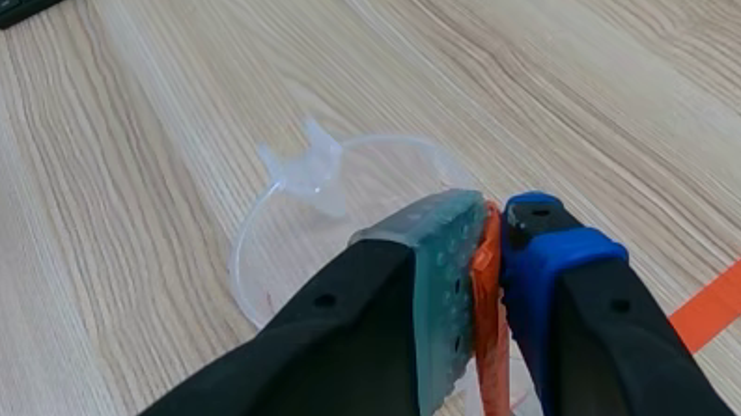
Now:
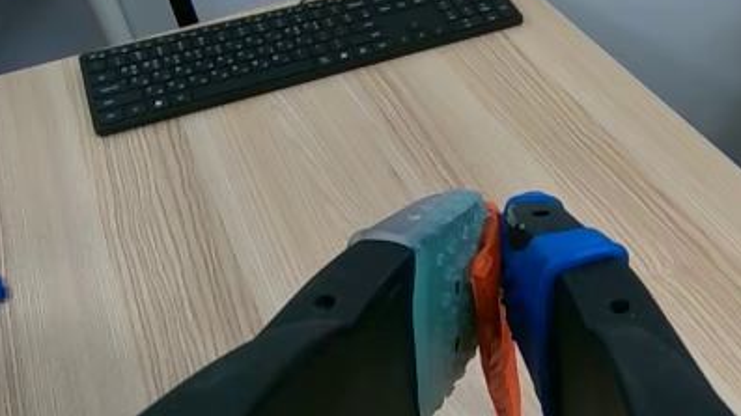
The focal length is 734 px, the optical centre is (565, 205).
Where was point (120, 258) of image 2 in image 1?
[32, 151]
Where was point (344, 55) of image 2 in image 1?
out of view
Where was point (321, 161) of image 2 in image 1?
out of view
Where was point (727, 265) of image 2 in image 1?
out of view
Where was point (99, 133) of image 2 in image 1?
out of view
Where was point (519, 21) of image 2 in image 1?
out of view
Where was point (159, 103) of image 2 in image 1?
out of view
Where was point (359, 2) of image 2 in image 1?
out of view
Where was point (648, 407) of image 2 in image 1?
on the gripper
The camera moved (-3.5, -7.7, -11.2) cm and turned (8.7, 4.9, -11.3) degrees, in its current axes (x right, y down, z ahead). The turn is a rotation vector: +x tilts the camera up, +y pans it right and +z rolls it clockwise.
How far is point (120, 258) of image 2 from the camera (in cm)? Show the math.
Match in image 1: (32, 151)
Lens distortion: too large to triangulate
Estimated depth ≈ 54.8 cm
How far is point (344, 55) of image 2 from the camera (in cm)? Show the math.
Match in image 1: out of view, so can't triangulate
Estimated depth ≈ 72.1 cm
